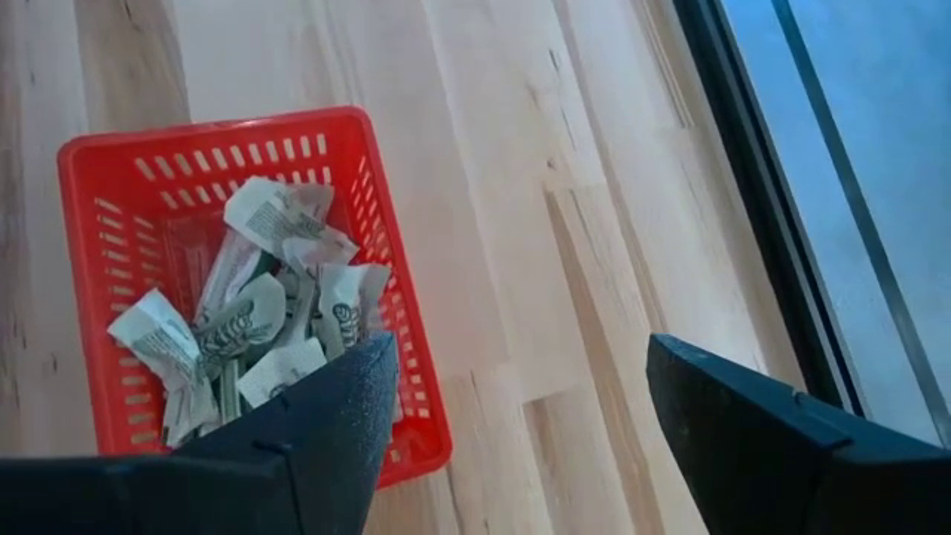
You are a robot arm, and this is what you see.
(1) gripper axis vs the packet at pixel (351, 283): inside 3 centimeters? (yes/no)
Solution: no
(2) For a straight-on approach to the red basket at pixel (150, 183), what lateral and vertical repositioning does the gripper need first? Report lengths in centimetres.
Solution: Move 15.3 centimeters to the left and 1.8 centimeters up.
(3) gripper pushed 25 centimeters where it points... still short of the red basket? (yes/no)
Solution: no
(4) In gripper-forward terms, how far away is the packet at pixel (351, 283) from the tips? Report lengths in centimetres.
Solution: Roughly 8.3 centimeters ahead of the tips.
